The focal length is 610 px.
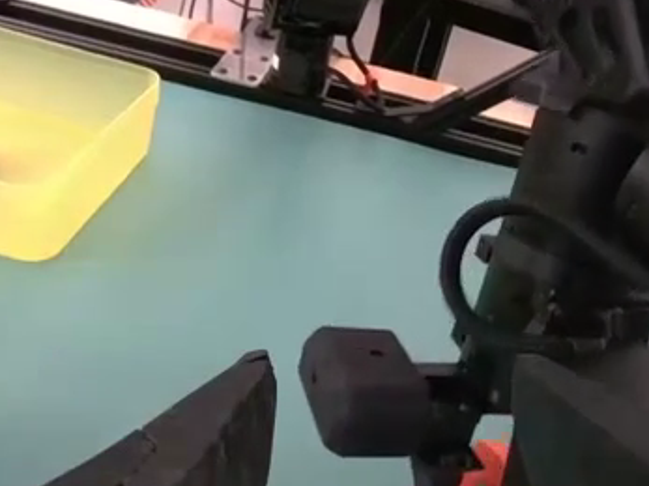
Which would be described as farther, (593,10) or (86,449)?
(86,449)

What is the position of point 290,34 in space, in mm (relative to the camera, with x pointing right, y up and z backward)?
(-32, 203, -602)

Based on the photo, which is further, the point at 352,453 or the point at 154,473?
the point at 352,453

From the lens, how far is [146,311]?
0.389 m

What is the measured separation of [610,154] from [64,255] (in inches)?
13.69

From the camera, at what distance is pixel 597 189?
201 millimetres

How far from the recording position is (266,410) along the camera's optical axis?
0.313 ft

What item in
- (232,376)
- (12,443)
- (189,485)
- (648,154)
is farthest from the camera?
(12,443)

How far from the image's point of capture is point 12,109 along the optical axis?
0.535 meters

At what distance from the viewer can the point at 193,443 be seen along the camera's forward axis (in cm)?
7.0

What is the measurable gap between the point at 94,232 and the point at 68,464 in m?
0.182

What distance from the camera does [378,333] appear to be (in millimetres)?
261

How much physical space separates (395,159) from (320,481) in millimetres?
352

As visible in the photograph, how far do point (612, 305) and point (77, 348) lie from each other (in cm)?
28.8

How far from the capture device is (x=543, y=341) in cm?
22.4

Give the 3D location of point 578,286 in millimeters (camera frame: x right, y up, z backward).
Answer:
(94, -16, -220)

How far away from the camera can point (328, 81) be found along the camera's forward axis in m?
0.650

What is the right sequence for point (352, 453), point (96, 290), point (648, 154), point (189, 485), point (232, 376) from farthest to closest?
point (96, 290)
point (352, 453)
point (648, 154)
point (232, 376)
point (189, 485)

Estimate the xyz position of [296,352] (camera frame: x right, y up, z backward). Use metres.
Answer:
(-0.018, -0.070, -0.385)

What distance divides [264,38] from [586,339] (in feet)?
1.816

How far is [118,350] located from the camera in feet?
1.185

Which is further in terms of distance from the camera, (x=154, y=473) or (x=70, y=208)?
(x=70, y=208)
